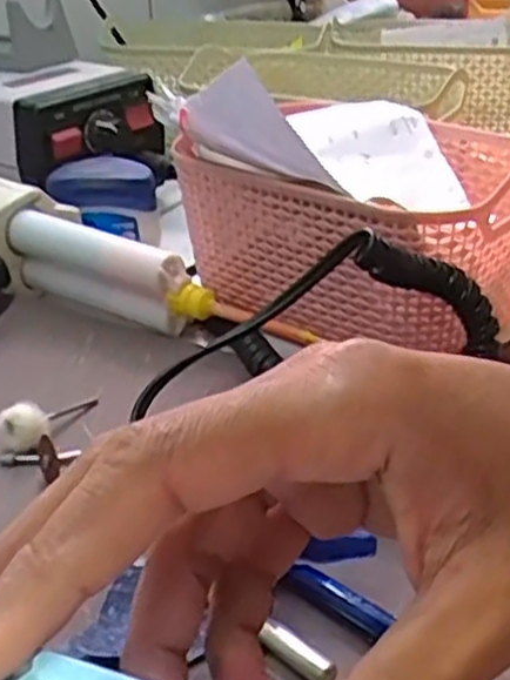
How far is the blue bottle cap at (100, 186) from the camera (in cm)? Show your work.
Edges: (46, 179), (156, 184)
Physical span: about 6.1 cm
Apparent span = sqrt((156 - 46)^2 + (184 - 179)^2) = 110 px
Focal length: about 830 px
Depth = focal length * physical span / apparent span = 830 * 6.1 / 110 = 46.0 cm
